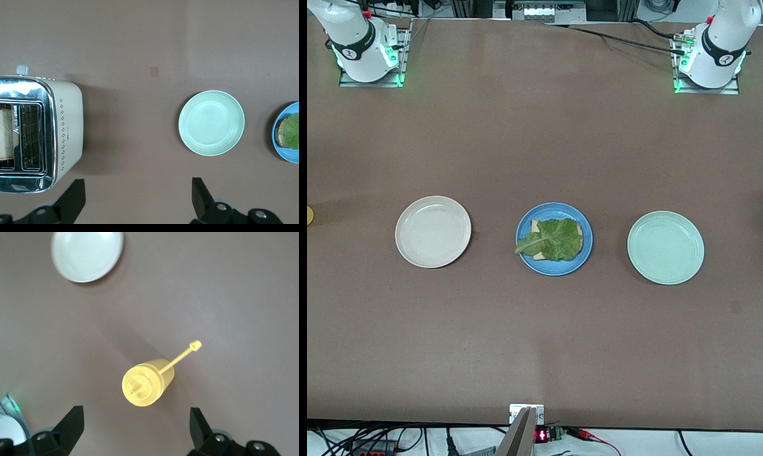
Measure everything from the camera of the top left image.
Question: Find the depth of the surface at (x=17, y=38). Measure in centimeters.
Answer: 52 centimeters

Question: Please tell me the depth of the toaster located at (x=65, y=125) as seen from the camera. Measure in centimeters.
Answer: 41 centimeters

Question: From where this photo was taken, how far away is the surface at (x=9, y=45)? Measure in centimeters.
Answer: 52 centimeters

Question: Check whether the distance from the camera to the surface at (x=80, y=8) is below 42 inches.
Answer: yes

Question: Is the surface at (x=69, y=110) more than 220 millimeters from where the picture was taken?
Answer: yes

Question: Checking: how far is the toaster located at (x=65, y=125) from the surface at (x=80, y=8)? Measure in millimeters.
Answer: 341 millimeters

